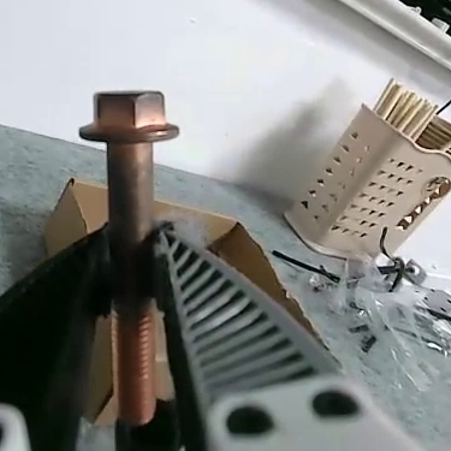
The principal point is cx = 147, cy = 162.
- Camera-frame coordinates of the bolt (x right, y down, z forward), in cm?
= (-0.3, 0.2, 10.9)
